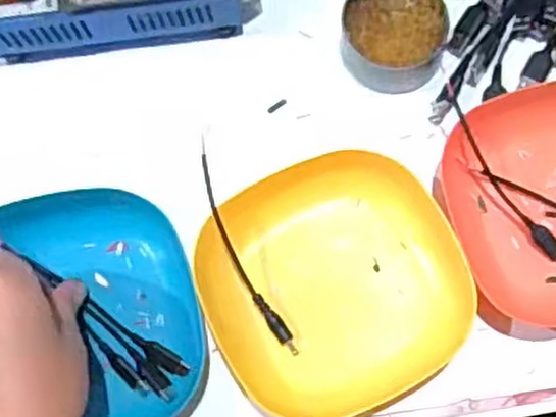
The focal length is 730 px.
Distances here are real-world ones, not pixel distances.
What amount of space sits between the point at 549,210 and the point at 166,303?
0.761ft

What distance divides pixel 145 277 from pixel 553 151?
254 millimetres

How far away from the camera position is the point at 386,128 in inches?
17.87

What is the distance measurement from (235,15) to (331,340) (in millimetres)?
206

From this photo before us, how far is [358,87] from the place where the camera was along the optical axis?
46.5 centimetres

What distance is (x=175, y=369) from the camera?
41.1 centimetres

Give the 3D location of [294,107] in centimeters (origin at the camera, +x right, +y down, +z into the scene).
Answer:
(1.2, -6.1, 46.8)

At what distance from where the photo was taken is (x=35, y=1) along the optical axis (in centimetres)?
45.3

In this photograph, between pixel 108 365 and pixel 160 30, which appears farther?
pixel 160 30

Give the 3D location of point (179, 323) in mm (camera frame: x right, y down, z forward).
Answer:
(-54, 66, 420)

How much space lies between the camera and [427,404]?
0.40 meters

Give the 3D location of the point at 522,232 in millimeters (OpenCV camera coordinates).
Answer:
(145, 13, 418)

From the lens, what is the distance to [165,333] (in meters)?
0.42

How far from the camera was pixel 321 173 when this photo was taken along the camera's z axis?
1.372ft

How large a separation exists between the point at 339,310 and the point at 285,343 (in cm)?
3.7

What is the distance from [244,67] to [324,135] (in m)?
0.07

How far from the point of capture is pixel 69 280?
425 mm

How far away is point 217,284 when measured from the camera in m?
0.41

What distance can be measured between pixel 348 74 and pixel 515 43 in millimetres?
108
